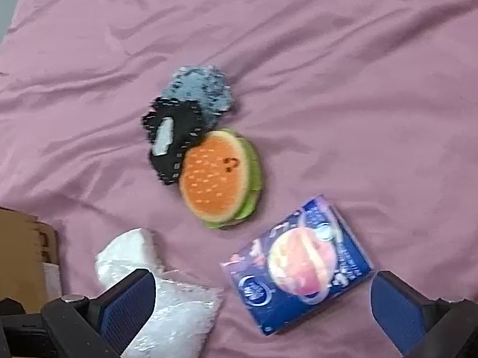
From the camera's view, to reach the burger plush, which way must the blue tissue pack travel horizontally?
left

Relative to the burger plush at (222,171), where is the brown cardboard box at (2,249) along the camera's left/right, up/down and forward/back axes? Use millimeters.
left 188, down 63, forward 48

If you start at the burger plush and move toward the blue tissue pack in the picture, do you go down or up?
down

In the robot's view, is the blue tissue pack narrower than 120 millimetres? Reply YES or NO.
YES.

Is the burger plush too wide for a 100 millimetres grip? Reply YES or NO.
NO.

